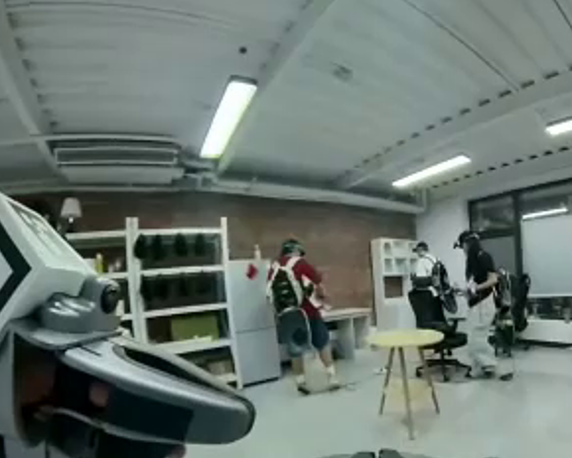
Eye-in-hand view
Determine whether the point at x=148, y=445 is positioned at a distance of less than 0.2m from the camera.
yes
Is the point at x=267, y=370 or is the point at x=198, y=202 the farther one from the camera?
the point at x=198, y=202
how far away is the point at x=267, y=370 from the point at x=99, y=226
approx. 2.75m
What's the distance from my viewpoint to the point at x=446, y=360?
approx. 2.82m
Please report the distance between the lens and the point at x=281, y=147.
approx. 3.85m
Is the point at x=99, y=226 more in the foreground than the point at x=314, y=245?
yes
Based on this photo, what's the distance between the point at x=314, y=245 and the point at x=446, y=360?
approx. 2.59m
